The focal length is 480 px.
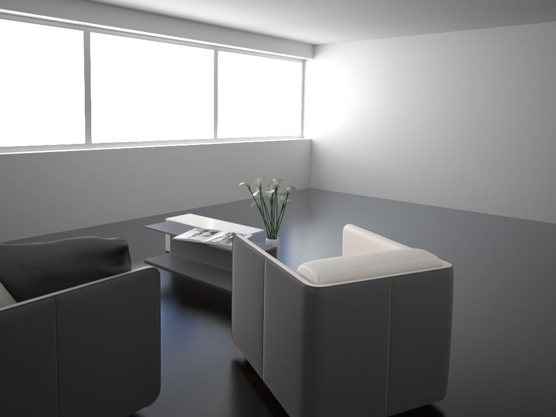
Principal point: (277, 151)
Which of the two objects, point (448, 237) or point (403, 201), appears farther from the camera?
point (403, 201)

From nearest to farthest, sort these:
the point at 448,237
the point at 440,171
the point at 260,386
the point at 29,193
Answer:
the point at 260,386 < the point at 29,193 < the point at 448,237 < the point at 440,171

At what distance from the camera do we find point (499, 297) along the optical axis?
3.50 m

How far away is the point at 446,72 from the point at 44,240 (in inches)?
217

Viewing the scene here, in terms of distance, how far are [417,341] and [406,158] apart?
543cm

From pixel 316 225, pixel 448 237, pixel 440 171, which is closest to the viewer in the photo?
pixel 448 237

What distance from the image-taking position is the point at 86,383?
1823 mm

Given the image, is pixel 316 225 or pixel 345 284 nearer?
pixel 345 284

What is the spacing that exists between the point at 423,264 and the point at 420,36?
5570 millimetres

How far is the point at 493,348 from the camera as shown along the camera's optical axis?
273 cm

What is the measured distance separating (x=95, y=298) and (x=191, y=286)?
72.7 inches

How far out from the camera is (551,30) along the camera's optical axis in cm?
590

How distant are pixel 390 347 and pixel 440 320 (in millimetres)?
275

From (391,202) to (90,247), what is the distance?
233 inches

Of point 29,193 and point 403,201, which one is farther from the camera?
point 403,201

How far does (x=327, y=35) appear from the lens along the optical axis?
720 centimetres

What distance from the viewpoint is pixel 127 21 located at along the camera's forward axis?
18.3ft

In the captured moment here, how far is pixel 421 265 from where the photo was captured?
2.10m

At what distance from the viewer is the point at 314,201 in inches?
284

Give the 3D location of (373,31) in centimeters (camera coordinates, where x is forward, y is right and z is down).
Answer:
(680, 135, -170)

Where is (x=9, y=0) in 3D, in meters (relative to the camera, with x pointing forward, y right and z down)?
(4.62, -2.59, -1.46)

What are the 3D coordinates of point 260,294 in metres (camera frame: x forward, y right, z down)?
(2.26, -0.08, 0.68)

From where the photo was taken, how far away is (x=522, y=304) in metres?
3.38
